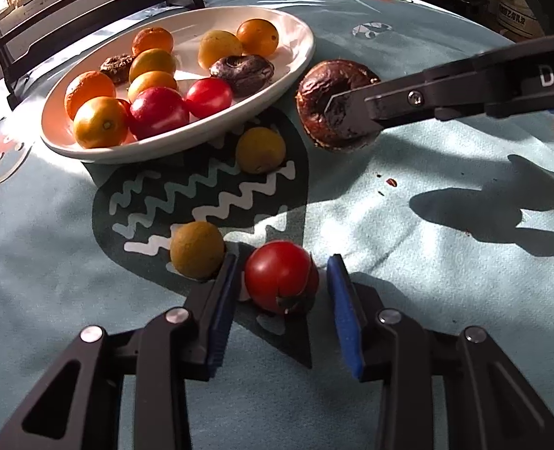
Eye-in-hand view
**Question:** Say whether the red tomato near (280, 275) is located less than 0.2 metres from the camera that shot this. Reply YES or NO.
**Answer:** YES

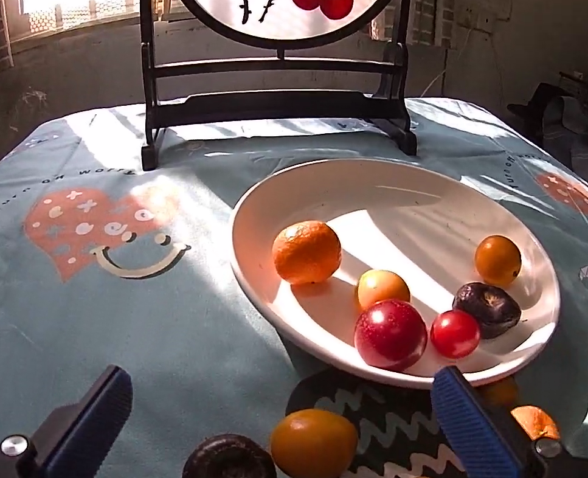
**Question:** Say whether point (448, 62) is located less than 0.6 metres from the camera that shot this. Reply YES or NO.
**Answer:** NO

